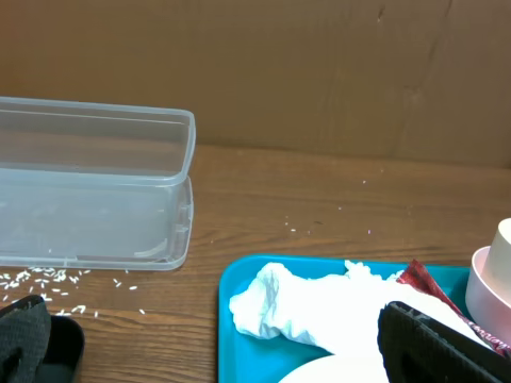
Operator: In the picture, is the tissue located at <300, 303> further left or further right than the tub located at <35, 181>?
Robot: Right.
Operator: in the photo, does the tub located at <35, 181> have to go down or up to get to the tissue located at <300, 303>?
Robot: Down.
